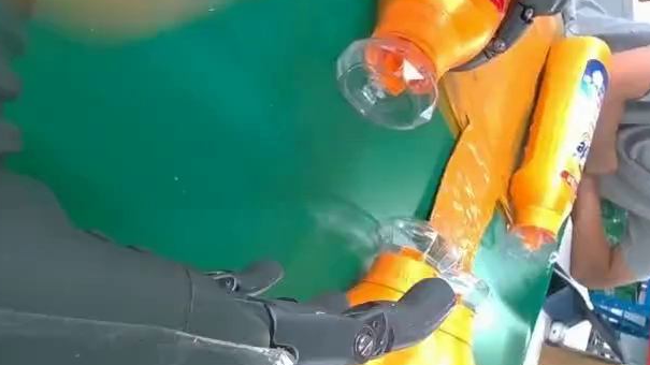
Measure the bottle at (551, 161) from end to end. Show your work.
True size ≈ 28.5 cm
Edge pixels: (523, 257), (588, 37)
Size in the image = sqrt((588 - 523)^2 + (257 - 37)^2) = 229 px
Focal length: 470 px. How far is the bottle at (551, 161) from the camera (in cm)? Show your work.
Depth = focal length * true size / size in the image = 470 * 28.5 / 229 = 58.5 cm
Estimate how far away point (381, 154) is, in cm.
36.4
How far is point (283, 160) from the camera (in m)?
0.283
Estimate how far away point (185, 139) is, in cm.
22.9
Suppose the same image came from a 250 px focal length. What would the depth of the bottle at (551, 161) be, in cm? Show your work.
Depth = focal length * true size / size in the image = 250 * 28.5 / 229 = 31.1 cm
